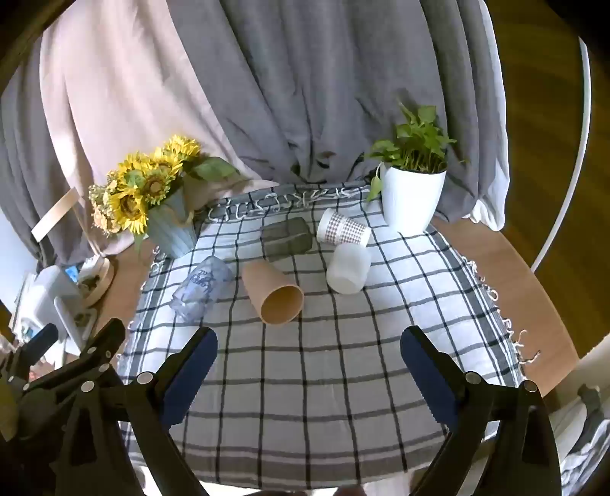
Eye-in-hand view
Which has the lower depth value, the sunflower vase at (171, 225) or the white cup at (349, 273)? white cup
what is distance of the checked paper cup at (343, 228) to the camera
Measure in mm. Just the number. 432
I want to know how far point (183, 87) is from the camera. Measure in mm. Just the number. 382
Guess how far the white plant pot at (410, 202) is from the lens. Measure in mm. Just the number. 418
I want to know how far the white plant pot at (410, 202) is from the checked paper cup at (343, 228). Measure in mm. Just the number. 146
